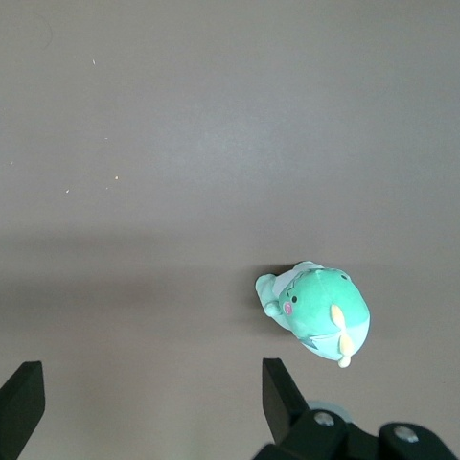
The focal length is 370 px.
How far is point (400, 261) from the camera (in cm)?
60.8
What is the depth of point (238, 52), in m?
0.564
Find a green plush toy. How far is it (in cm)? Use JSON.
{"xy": [314, 301], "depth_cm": 43.9}
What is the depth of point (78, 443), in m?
0.652
